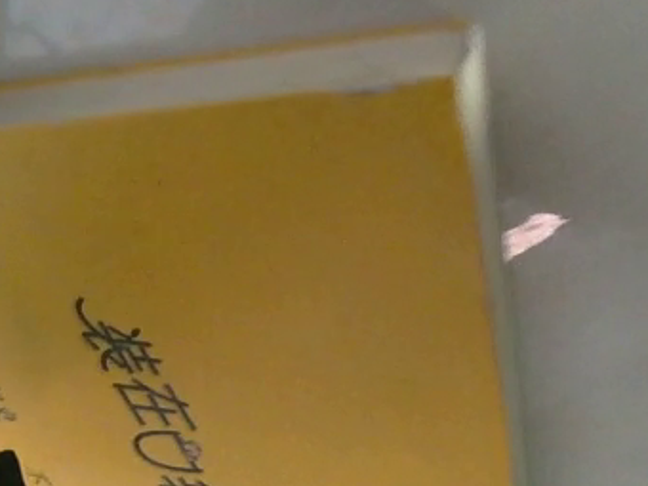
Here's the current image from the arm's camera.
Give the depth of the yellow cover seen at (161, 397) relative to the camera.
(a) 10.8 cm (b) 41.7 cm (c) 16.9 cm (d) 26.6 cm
(a)
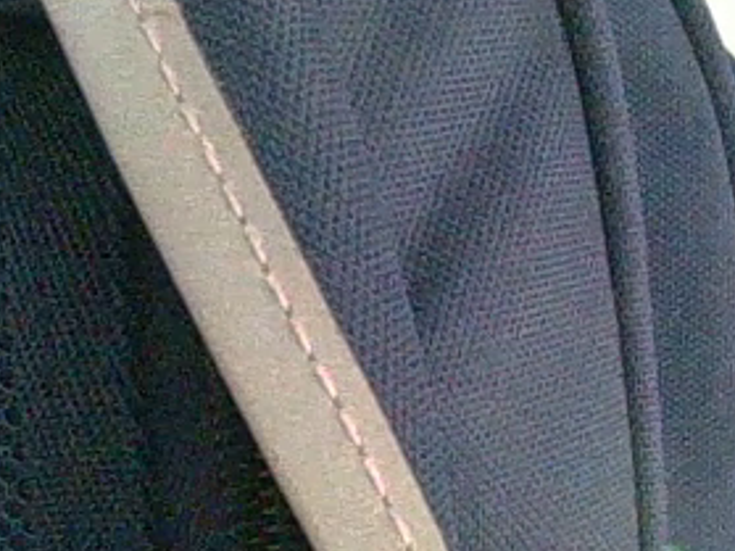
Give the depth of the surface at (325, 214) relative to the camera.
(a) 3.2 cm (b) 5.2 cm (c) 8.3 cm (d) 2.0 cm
(c)
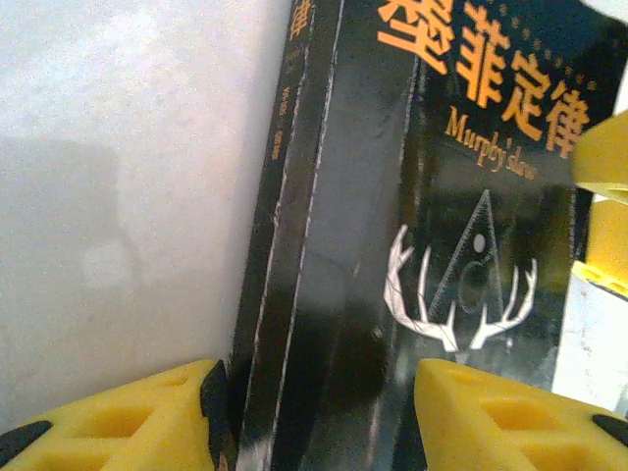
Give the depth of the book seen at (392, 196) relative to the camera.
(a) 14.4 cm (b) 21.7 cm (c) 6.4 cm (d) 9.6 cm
(d)
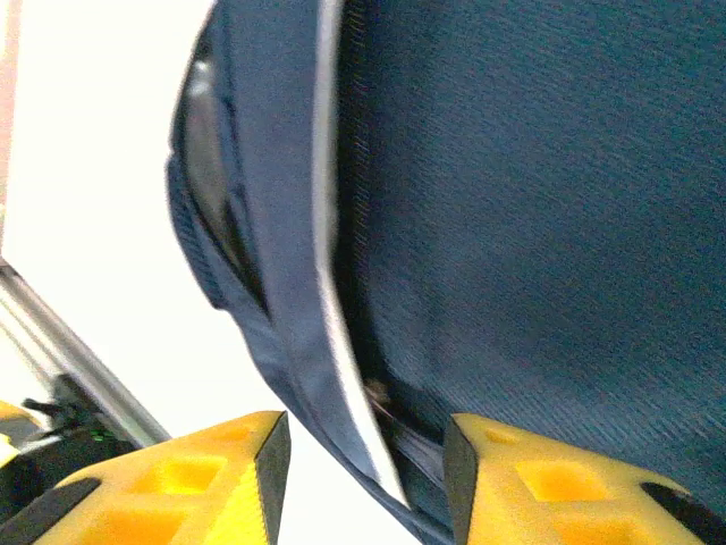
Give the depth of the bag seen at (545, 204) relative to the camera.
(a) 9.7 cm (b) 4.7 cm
(a)
